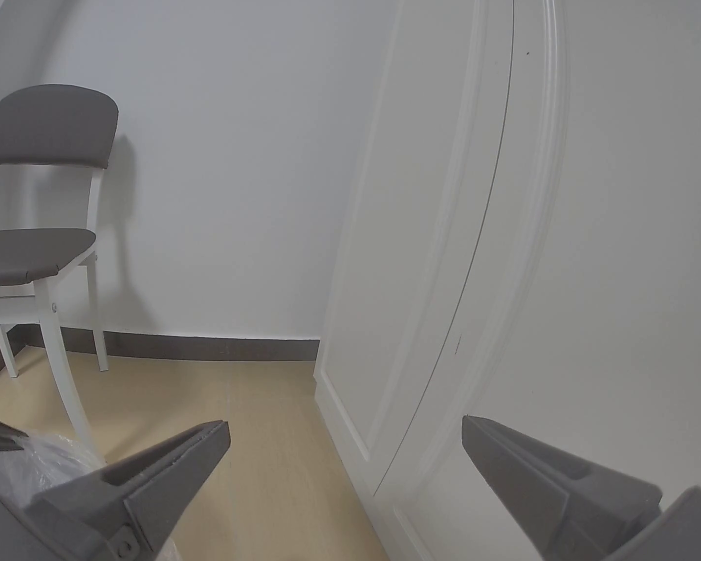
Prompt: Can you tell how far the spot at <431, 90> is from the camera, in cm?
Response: 32.4 cm.

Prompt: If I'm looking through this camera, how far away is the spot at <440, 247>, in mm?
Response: 310 mm.

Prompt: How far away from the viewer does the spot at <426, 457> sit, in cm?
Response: 28.1 cm.

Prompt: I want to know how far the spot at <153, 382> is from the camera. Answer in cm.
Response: 59.7 cm.

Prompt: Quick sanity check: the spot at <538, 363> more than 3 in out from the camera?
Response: Yes.

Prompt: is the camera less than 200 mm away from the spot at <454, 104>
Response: No.

